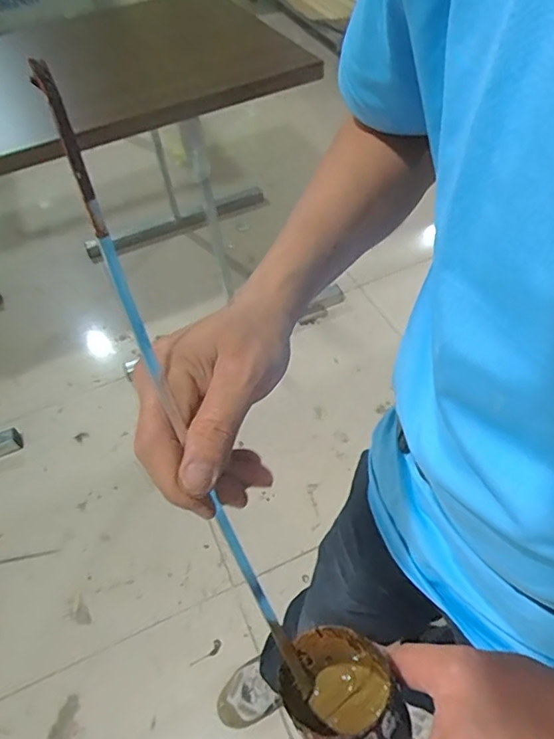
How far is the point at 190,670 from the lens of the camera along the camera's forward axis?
3.864 ft

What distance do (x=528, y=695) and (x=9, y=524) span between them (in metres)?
1.48

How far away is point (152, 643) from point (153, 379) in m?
1.16

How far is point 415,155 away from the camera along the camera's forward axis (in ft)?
1.31

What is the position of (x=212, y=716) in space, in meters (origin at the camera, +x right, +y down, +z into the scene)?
(-0.139, 0.745, 1.131)

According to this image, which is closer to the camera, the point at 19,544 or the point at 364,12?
the point at 364,12

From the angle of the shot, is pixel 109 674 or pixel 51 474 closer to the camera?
pixel 109 674

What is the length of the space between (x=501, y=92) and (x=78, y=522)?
1465 mm

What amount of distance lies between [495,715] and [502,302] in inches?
7.83

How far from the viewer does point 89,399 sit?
1.70 meters

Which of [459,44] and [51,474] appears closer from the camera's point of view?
[459,44]

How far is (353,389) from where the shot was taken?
59.94 inches

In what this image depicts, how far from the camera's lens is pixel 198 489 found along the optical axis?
0.26m

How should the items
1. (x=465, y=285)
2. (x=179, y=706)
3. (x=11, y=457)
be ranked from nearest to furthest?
(x=465, y=285) < (x=179, y=706) < (x=11, y=457)

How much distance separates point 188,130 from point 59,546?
1.12 meters

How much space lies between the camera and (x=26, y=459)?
1.55 m

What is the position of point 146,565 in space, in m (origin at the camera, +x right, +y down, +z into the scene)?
(-0.329, 0.495, 1.329)

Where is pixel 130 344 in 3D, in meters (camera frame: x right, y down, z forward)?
(-0.520, -0.088, 1.870)

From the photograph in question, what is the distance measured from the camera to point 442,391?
1.031 ft

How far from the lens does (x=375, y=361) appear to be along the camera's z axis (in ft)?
5.08

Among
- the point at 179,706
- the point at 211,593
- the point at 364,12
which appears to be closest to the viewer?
the point at 364,12

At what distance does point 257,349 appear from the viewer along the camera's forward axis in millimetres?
282

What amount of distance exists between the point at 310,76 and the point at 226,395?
114.5 centimetres
